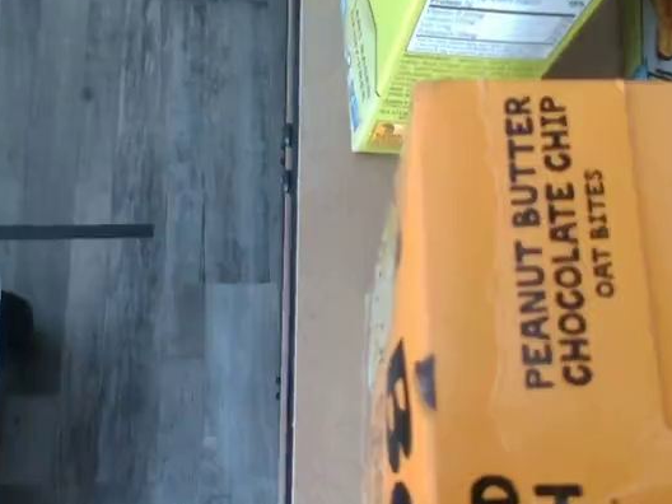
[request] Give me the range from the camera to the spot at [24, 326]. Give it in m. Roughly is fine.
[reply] 0.87 metres
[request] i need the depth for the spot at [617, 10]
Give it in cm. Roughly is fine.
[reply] 31 centimetres
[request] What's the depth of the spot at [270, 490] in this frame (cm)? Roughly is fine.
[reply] 92 centimetres
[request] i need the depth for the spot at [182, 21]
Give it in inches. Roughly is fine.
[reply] 43 inches
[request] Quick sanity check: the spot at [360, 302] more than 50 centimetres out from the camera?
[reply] no
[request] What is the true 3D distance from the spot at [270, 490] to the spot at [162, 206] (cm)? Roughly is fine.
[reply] 39 centimetres
